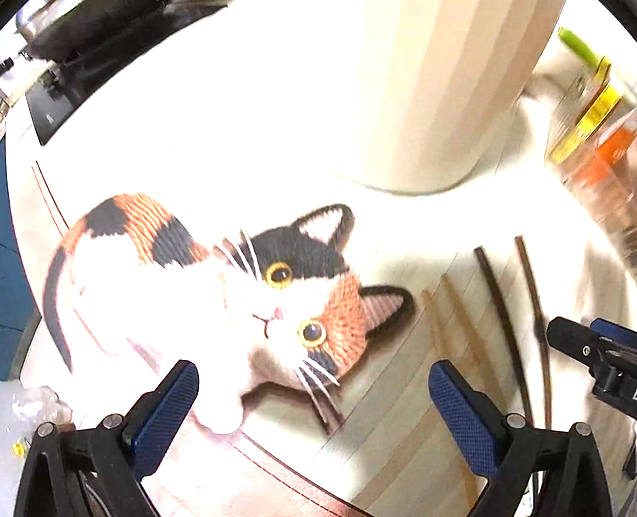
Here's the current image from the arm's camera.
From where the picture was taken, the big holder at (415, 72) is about 0.09 m away.
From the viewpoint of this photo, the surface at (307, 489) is 0.12 m away.
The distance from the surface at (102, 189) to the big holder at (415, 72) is 0.26 m.
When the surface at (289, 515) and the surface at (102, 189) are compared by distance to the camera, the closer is the surface at (289, 515).
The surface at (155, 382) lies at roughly 0.14 m from the camera.
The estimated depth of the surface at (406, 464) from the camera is 0.13 m.
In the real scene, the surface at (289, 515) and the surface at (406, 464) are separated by 0.08 m, point to point.
